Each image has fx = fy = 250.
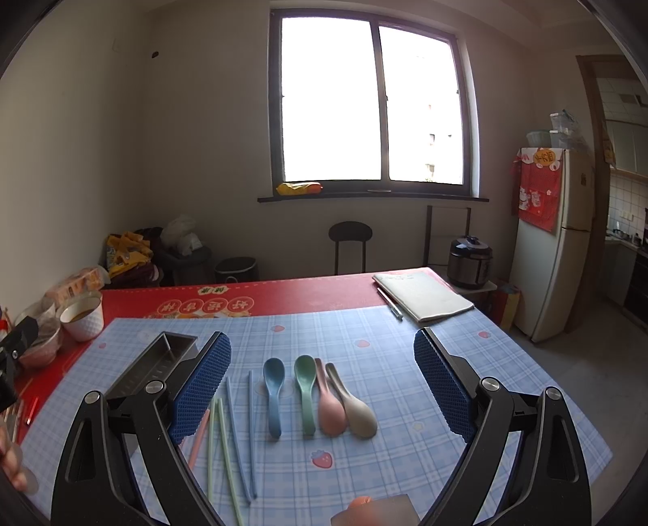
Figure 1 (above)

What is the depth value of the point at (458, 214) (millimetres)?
The point at (458, 214) sits about 1492mm away.
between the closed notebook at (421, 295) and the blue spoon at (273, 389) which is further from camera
That would be the closed notebook.
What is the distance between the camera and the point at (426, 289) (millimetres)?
The camera is 639mm from the point at (426, 289).
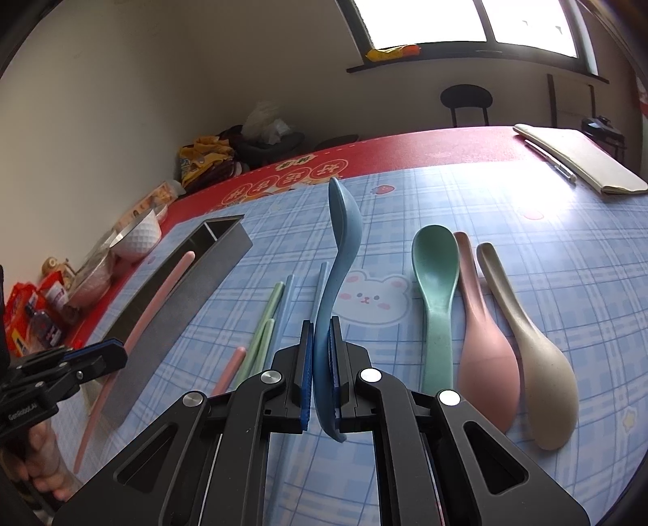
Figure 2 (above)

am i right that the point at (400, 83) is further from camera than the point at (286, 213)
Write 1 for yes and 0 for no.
1
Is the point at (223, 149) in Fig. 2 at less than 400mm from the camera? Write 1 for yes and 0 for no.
0
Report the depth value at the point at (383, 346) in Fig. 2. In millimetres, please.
About 149mm from the camera.
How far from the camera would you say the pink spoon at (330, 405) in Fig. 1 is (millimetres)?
Its depth is about 308mm.
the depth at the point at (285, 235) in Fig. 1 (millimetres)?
I'd estimate 1430mm.
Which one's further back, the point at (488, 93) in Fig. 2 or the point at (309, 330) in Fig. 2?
The point at (488, 93) in Fig. 2, it's more distant.
